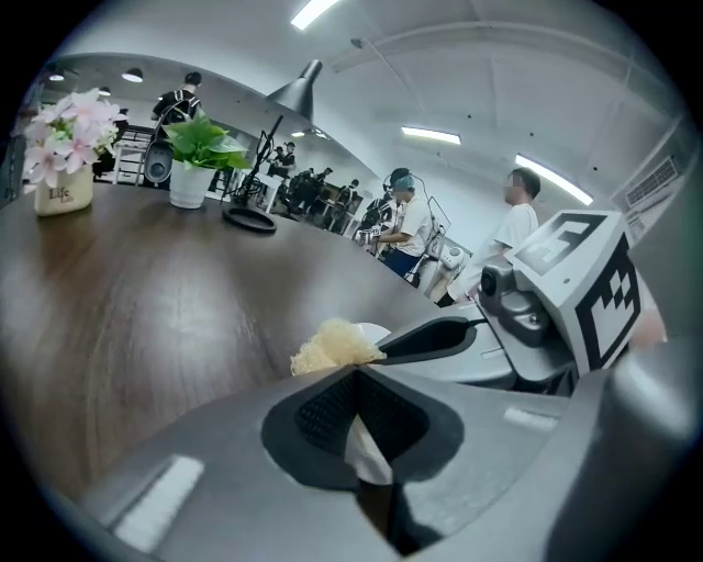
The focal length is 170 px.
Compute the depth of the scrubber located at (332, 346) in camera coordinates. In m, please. 0.107 m
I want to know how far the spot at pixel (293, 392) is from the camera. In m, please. 0.066 m
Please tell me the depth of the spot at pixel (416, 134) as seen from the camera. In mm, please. 2365 mm
